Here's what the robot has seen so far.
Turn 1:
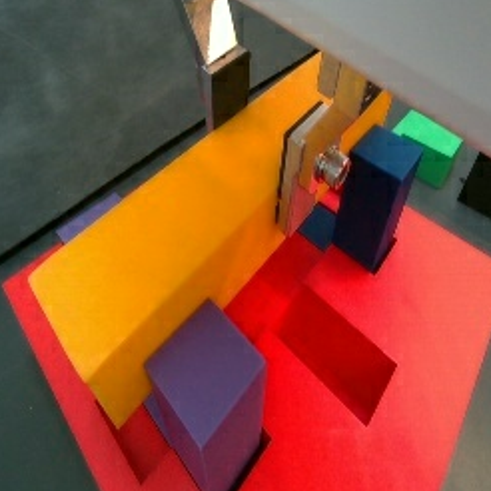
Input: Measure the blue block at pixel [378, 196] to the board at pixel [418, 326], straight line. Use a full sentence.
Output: In the real scene, the blue block at pixel [378, 196] and the board at pixel [418, 326] are separated by 6.1 cm, point to point.
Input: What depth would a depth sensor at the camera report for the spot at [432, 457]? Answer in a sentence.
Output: The distance between the camera and the spot at [432, 457] comes out to 14.3 cm.
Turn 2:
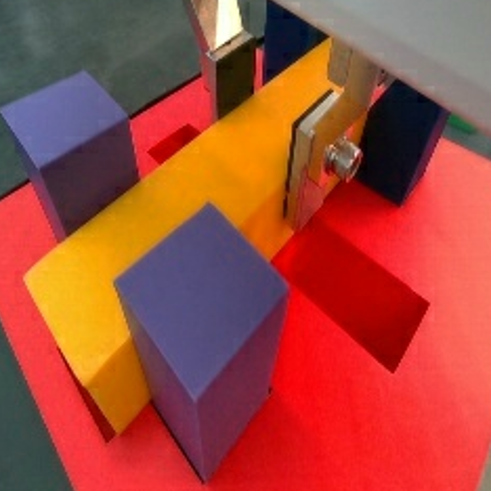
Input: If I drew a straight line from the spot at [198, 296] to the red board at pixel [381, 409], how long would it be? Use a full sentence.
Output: A straight line from the spot at [198, 296] to the red board at pixel [381, 409] would be 7.9 cm long.
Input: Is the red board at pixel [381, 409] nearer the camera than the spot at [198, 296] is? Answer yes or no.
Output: No.
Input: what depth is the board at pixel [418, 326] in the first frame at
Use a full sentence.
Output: The camera sees the board at pixel [418, 326] in the first frame at a depth of 17.9 cm.
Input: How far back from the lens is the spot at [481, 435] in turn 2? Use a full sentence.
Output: The scene depth at the spot at [481, 435] in turn 2 is 11.1 cm.
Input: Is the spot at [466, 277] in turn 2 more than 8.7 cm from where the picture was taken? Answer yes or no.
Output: Yes.
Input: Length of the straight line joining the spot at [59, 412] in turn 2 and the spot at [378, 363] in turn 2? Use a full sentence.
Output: The segment joining the spot at [59, 412] in turn 2 and the spot at [378, 363] in turn 2 has a length of 12.0 cm.
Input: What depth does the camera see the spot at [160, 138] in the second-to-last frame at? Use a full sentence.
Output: Measured from the camera, the spot at [160, 138] in the second-to-last frame is 35.9 cm away.
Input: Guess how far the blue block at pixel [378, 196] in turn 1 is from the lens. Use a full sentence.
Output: The blue block at pixel [378, 196] in turn 1 has a depth from the camera of 17.4 cm.
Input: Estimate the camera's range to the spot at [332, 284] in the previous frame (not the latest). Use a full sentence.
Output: Along the camera's viewing axis, the spot at [332, 284] in the previous frame (not the latest) is 19.5 cm out.
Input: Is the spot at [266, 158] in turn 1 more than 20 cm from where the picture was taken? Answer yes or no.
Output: No.
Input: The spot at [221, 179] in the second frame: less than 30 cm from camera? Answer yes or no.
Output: Yes.
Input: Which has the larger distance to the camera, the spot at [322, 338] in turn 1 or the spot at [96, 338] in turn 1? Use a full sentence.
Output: Between the spot at [96, 338] in turn 1 and the spot at [322, 338] in turn 1, the one that lies farther from the camera is the spot at [322, 338] in turn 1.
